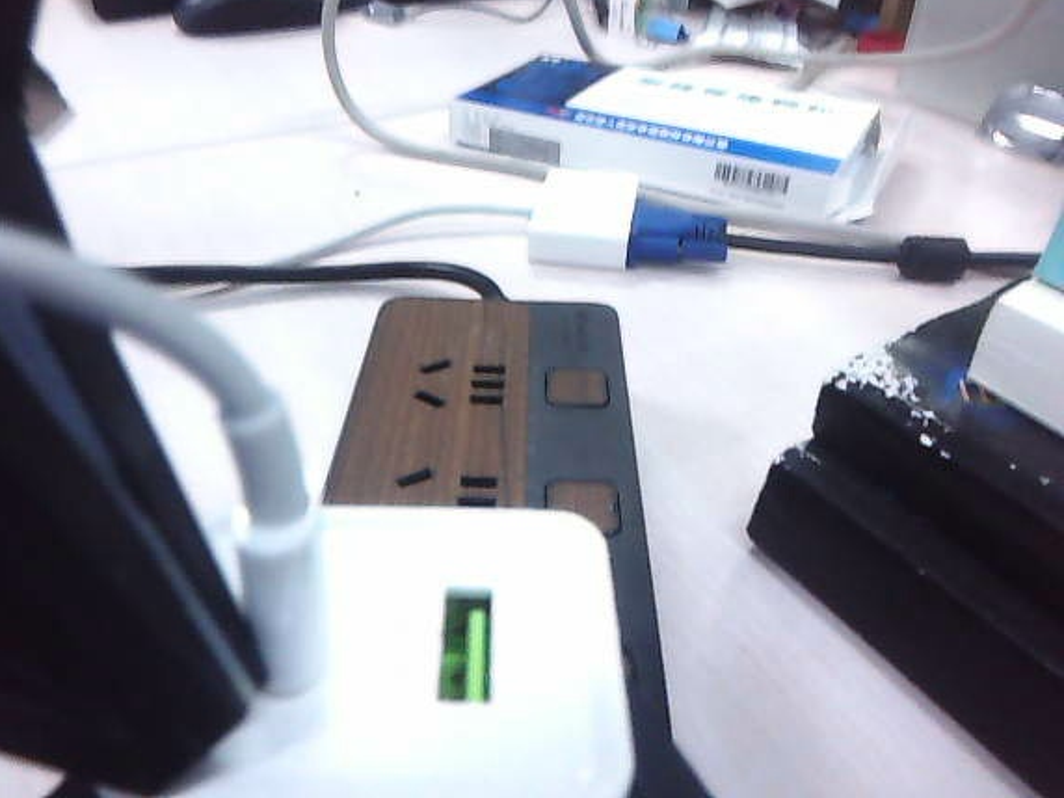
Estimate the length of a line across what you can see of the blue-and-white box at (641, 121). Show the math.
Real span ≈ 19.8 cm
Endpoints: (477, 89), (882, 169)
Span in pixels = √((882 − 477)² + (169 − 89)²) = 413 px
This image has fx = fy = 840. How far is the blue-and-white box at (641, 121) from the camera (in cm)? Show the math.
Distance = focal length × real span / span in pixels = 840 × 19.8 / 413 = 40.3 cm
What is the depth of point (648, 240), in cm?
32.7
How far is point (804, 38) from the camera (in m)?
0.574
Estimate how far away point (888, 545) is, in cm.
18.0
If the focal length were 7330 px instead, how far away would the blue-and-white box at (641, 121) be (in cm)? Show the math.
Distance = focal length × real span / span in pixels = 7330 × 19.8 / 413 = 351.4 cm
